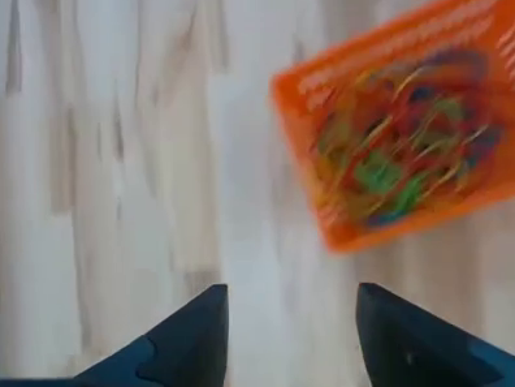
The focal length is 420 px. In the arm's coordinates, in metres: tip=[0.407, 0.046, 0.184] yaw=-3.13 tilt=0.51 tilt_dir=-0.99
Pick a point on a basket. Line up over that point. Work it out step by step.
Basket: pixel (505, 24)
Spot straight below the gripper: (352, 278)
Gap right in the picture ≈ 0.094 m
Gap up in the picture ≈ 0.153 m
Picture right, in the arm's axes = (cos(yaw), sin(yaw)) = (cos(-3.13), sin(-3.13)) = (-1.000, -0.012)
Picture up, in the arm's axes = (-sin(yaw), cos(yaw)) = (0.012, -1.000)
Move = gap right × picture right + gap up × picture up = 0.094 × (-1.000, -0.012) + 0.153 × (0.012, -1.000) = (-0.092, -0.154) m
Goal = tip + move = (0.407, 0.046) + (-0.092, -0.154) = (0.315, -0.108) m
Length of the move = √((-0.092)² + (-0.154)²) = 0.179 m
Lined up already (within 0.02 m)? 0.179 ≥ 0.02, so no
